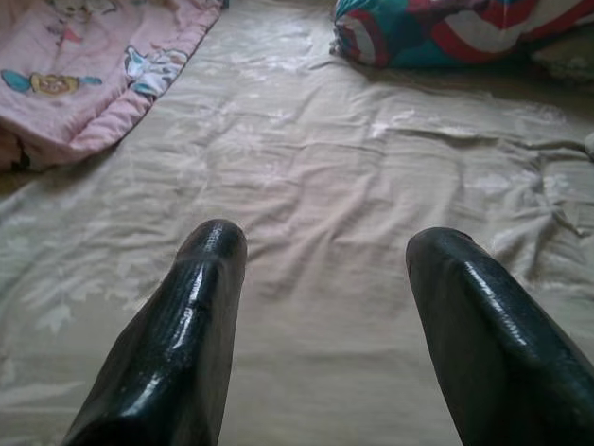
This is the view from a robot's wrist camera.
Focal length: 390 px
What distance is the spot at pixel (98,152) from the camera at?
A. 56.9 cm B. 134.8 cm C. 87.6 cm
A.
